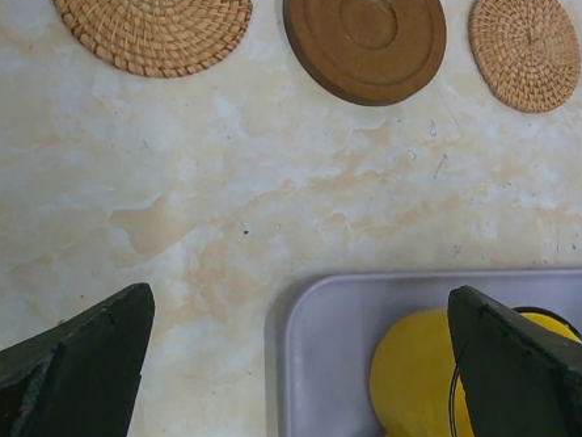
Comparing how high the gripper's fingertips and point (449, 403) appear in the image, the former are higher.
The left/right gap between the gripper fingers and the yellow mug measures 5.6 centimetres to the right.
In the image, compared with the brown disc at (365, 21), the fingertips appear lower.
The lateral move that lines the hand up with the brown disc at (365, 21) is 3.9 centimetres to the right.
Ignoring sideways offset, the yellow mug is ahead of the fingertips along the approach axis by 1.7 centimetres.
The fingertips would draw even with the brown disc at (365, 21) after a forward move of 22.6 centimetres.
